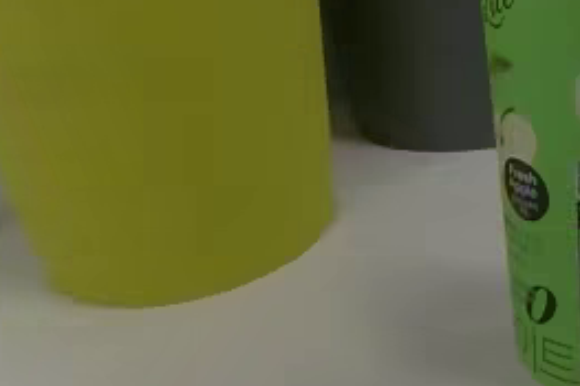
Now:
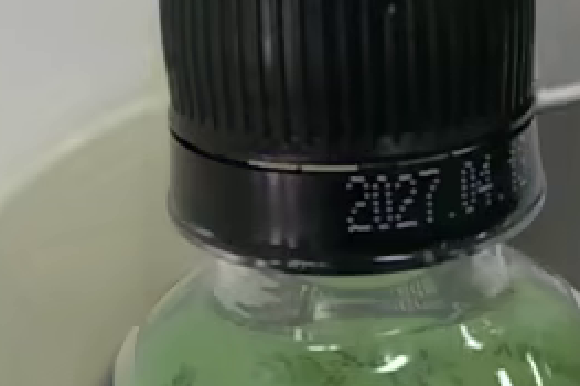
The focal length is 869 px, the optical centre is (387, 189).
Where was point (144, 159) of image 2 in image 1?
out of view
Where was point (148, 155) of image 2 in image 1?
out of view
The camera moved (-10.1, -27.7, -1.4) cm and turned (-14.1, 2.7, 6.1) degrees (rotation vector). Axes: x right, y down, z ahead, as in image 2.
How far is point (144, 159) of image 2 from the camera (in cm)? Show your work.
Same point in image 1: out of view, so can't triangulate
Depth by eye ≈ 41.3 cm
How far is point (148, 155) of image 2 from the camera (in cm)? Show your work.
Same point in image 1: out of view, so can't triangulate
Depth by eye ≈ 41.3 cm
